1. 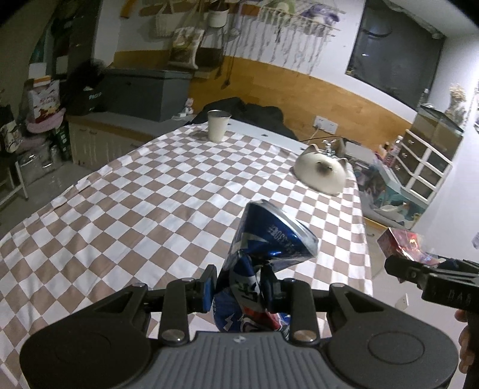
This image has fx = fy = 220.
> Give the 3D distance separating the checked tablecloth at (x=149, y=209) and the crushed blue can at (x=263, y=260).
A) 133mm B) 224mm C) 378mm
C
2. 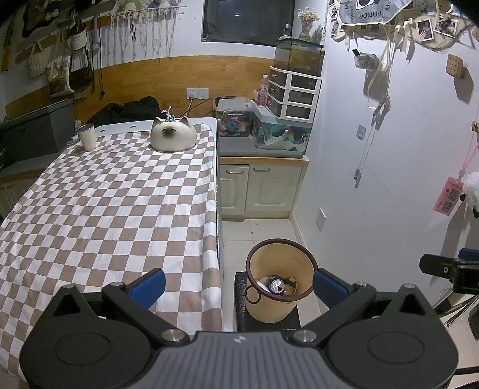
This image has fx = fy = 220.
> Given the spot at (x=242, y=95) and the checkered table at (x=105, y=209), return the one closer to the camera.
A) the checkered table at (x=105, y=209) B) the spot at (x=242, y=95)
A
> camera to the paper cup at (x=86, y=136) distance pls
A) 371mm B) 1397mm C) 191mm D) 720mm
D
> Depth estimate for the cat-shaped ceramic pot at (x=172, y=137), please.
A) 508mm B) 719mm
B
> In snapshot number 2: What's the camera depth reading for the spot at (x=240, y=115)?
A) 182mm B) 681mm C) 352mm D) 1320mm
D
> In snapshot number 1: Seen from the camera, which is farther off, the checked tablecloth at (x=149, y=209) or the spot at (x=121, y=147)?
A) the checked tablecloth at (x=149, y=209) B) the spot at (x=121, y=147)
B
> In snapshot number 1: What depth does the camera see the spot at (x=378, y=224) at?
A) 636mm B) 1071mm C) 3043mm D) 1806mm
B
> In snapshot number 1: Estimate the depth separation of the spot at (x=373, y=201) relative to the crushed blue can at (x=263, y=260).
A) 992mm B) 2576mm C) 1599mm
A
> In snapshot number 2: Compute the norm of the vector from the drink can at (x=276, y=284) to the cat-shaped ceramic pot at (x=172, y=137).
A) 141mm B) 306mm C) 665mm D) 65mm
C
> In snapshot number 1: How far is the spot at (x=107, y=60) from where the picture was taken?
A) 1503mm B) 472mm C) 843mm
A
